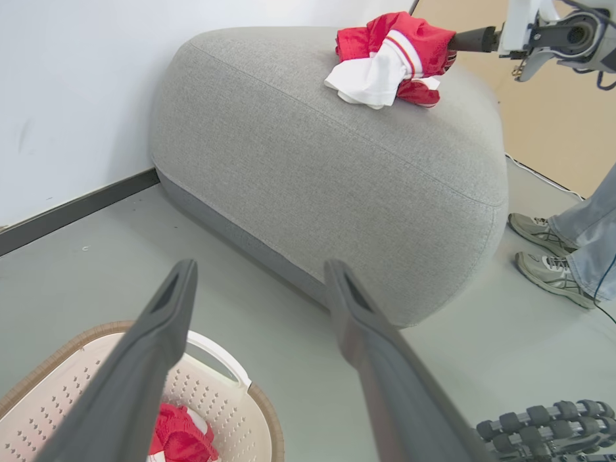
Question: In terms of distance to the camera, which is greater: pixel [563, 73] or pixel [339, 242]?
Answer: pixel [563, 73]

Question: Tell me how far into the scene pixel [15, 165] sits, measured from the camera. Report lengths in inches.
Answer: 15.1

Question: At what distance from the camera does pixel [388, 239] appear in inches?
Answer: 16.9

